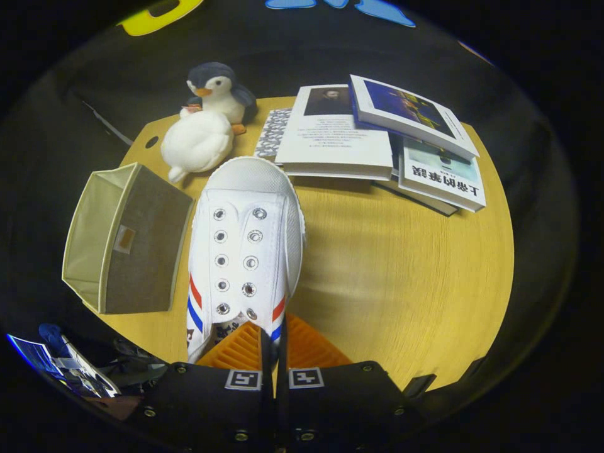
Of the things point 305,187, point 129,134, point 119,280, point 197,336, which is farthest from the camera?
point 129,134

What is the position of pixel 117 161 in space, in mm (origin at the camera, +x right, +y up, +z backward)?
(-964, 426, -718)

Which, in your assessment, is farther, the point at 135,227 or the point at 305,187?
the point at 305,187

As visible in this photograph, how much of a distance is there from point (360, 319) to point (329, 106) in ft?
1.371

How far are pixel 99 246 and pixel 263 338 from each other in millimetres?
460

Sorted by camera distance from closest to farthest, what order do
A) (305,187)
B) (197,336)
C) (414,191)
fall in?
(197,336)
(414,191)
(305,187)

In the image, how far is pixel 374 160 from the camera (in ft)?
0.814

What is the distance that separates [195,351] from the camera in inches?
3.75

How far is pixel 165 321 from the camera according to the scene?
31.9 cm

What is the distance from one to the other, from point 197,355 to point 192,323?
2.6cm

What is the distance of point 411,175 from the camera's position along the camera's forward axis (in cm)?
27.0

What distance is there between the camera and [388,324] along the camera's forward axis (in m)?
0.272

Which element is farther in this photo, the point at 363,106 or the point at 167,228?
the point at 167,228

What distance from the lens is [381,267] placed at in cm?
30.3

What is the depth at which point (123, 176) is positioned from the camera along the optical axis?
0.260 metres

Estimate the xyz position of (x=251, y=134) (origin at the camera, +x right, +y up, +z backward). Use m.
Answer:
(-0.112, 0.250, -0.433)

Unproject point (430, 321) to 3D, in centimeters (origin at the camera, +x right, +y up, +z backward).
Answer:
(22.1, -17.5, -26.0)

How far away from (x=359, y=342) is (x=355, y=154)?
319 millimetres

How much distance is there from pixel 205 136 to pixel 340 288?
15.28 inches

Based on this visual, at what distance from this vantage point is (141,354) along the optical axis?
461 mm

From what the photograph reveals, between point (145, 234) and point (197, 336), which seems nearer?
point (197, 336)

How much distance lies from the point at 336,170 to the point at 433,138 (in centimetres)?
17.4

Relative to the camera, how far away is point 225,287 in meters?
0.114
